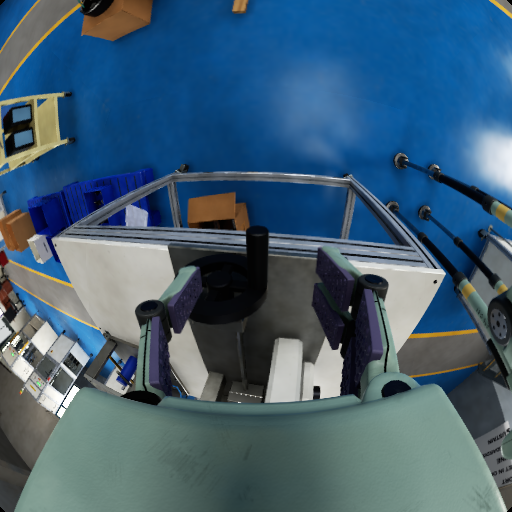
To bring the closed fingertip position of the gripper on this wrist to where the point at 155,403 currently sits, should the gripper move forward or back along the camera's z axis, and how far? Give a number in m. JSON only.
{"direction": "back", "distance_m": 0.084}

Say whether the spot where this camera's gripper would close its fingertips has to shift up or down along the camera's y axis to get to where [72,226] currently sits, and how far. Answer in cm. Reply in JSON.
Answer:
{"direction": "up", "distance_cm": 11.6}

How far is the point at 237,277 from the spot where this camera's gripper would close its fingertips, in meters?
0.146

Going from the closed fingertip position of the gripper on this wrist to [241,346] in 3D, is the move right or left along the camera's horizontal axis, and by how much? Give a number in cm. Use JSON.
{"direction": "left", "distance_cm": 2.7}

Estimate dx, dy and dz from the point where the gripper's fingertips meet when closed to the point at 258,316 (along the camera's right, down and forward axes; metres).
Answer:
(0.003, 0.080, 0.219)

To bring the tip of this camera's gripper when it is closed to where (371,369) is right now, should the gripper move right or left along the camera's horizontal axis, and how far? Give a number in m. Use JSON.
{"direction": "right", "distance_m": 0.030}

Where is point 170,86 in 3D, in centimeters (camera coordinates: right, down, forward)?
(-51.2, -101.6, 94.3)

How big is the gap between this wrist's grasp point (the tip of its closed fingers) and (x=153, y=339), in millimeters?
71

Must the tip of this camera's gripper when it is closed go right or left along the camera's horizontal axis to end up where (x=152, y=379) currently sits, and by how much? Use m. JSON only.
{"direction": "left", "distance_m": 0.033}

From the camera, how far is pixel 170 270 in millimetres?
402

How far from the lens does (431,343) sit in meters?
1.682

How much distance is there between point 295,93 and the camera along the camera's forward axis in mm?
896

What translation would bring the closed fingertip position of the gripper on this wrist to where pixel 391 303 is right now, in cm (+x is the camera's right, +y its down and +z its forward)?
(25.9, 7.1, 22.3)

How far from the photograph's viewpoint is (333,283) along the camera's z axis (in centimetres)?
10.6

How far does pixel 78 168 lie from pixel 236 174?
1526 millimetres

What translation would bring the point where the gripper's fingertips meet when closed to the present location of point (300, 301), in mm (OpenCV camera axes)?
(66, 48, 186)

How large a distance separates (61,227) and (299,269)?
2260mm

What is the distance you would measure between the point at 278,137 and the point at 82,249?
104.5cm

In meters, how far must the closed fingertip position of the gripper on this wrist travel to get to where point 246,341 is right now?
0.303

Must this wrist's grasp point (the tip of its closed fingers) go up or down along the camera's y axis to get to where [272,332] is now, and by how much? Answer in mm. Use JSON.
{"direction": "down", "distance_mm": 116}
